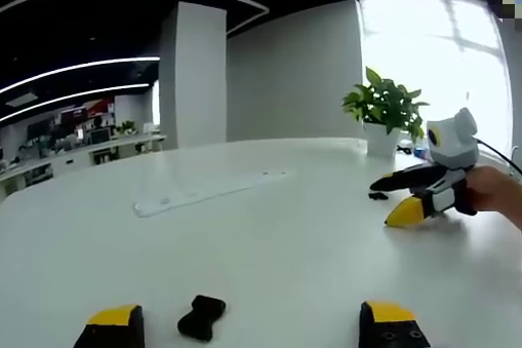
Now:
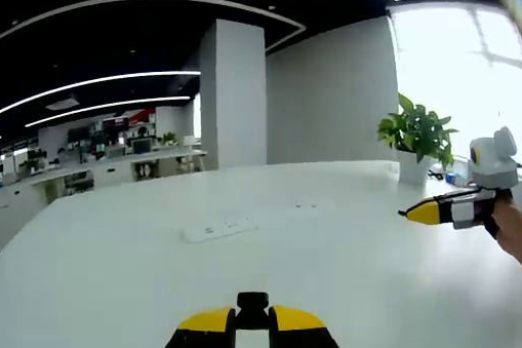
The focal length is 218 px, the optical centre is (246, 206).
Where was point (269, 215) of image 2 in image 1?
[233, 183]
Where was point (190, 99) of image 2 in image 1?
[149, 86]
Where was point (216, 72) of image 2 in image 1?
[176, 56]
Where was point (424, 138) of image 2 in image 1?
[392, 110]
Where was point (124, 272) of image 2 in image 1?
[67, 256]
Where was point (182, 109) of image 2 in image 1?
[141, 97]
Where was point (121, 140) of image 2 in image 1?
[80, 132]
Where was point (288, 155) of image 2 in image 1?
[249, 137]
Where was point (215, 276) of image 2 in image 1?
[172, 251]
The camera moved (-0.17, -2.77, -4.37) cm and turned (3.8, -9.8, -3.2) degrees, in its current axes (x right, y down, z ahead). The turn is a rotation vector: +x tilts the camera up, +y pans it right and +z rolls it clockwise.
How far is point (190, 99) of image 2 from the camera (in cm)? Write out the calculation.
Match in image 1: (149, 86)
Lens distortion: too large to triangulate
Depth: about 499.0 cm
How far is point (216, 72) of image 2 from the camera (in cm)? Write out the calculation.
Match in image 1: (176, 56)
Lens distortion: too large to triangulate
Depth: about 206.7 cm
